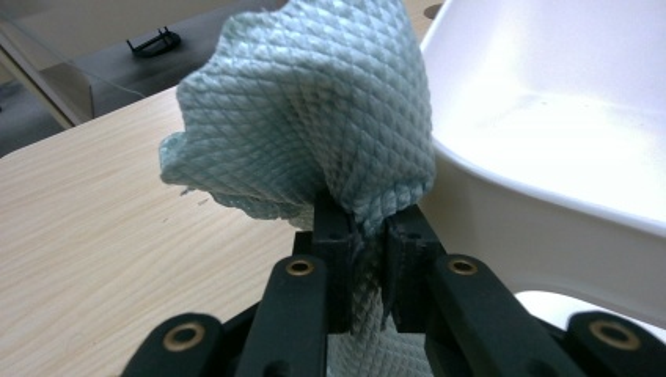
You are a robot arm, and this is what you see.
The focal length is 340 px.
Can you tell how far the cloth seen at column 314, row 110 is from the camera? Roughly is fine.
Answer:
about 8 centimeters
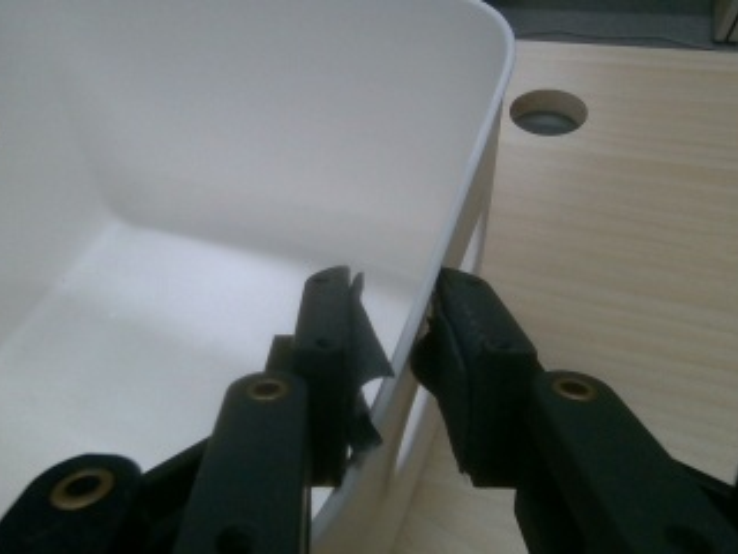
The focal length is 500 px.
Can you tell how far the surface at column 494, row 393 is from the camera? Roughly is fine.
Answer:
about 7 centimeters
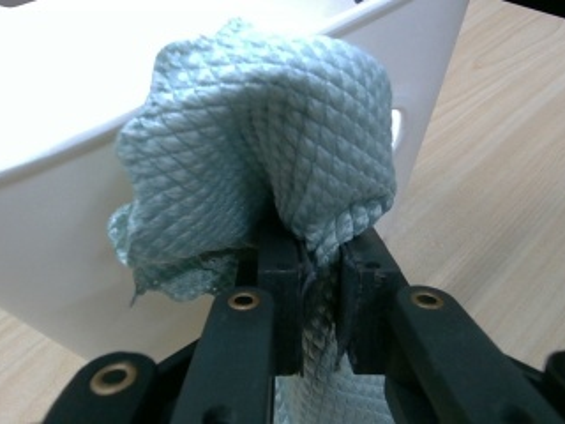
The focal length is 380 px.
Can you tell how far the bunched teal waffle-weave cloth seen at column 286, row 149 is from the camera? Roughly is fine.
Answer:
about 8 centimeters
